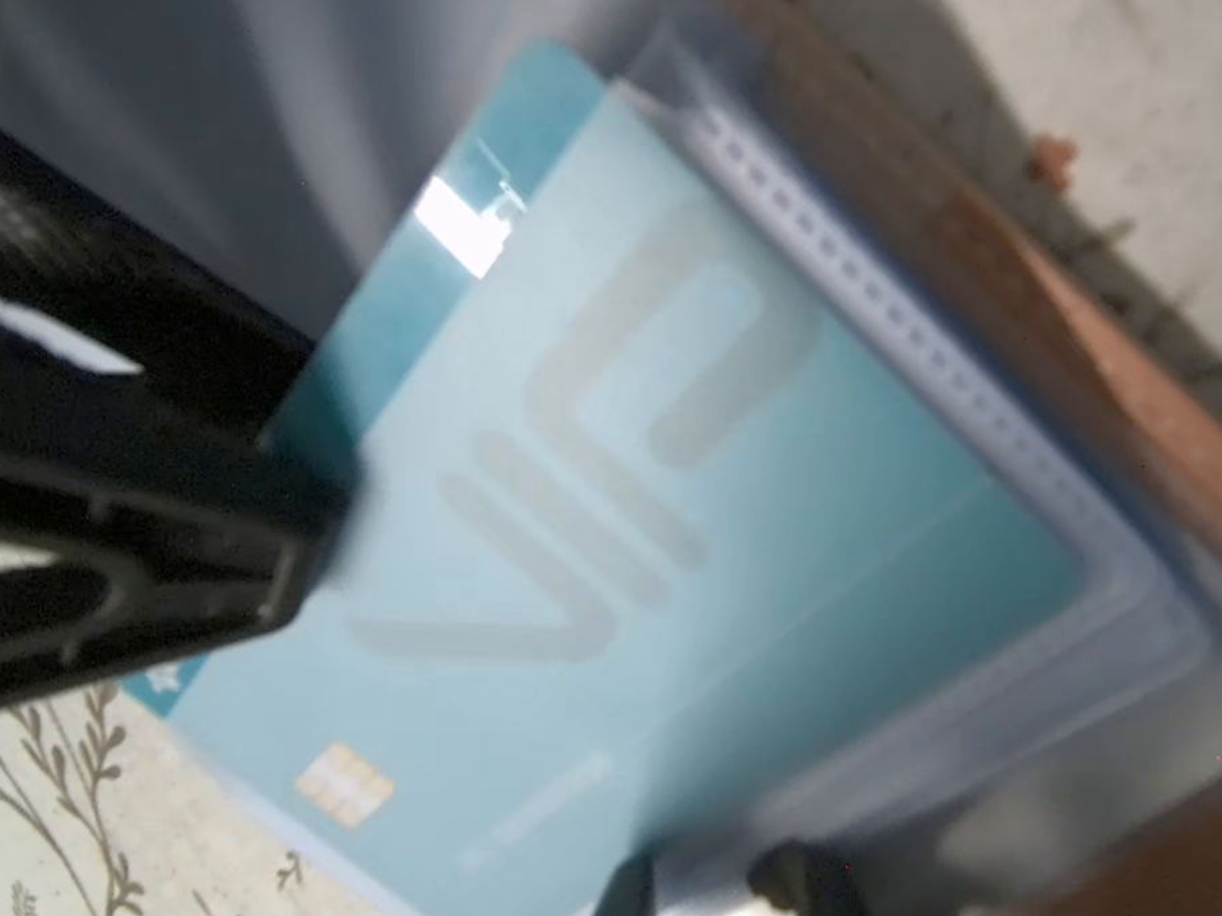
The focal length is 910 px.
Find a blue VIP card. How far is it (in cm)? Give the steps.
Location: (687, 553)
Opposite edges: (321, 342), (783, 781)
Size in pixels = √((783 − 321)² + (781 − 342)²) = 637 px
Physical size ≈ 5.5 cm
Depth = focal length × physical size / size in pixels = 910 × 5.5 / 637 = 7.9 cm
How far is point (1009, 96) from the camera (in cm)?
6.9
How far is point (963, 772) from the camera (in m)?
0.081
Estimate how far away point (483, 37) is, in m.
0.080
